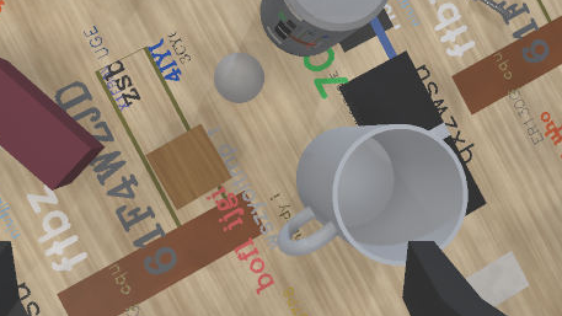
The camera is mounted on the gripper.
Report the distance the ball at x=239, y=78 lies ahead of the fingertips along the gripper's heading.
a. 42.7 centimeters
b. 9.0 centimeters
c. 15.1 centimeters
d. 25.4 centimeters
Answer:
d.
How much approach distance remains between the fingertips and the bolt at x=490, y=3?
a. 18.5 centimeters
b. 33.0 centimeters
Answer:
b.
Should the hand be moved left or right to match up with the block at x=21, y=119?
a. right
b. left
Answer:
b.
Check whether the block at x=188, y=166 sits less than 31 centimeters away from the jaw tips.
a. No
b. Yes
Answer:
b.
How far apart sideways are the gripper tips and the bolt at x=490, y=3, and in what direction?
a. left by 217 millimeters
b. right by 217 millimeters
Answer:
b.
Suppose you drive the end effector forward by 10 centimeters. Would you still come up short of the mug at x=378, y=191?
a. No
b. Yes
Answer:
b.
